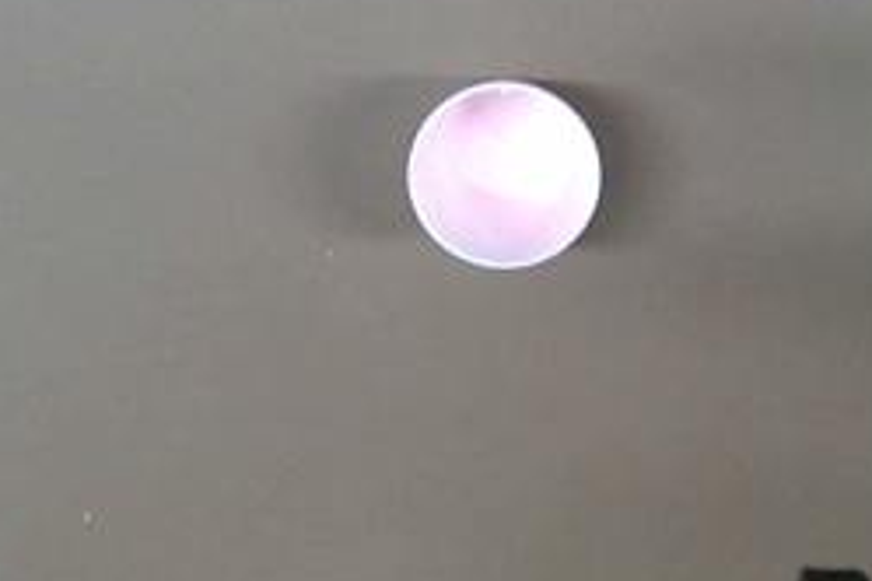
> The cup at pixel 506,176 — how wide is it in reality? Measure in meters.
0.09 m
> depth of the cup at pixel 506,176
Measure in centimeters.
63 cm
